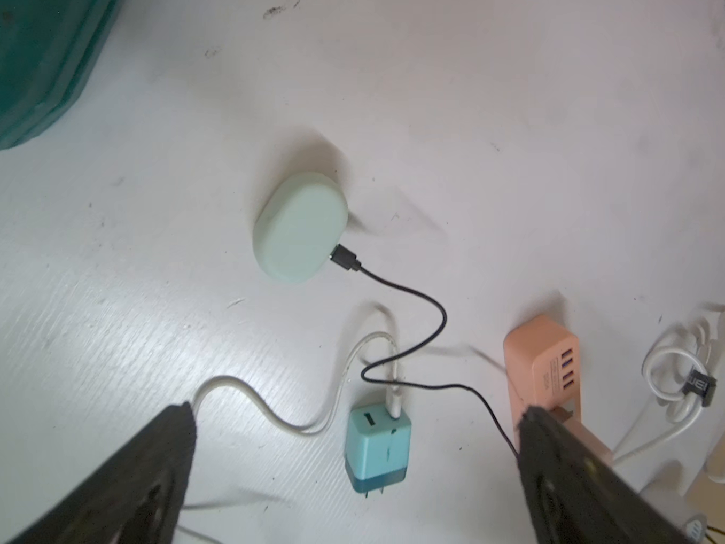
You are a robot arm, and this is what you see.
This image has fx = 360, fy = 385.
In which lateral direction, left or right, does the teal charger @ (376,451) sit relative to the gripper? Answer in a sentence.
For alignment with the teal charger @ (376,451), the direction of travel is right.
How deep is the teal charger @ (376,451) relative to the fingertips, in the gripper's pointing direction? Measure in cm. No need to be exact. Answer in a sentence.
Moving straight along its axis, the tool tip reaches the level of the teal charger @ (376,451) after 9 centimeters.
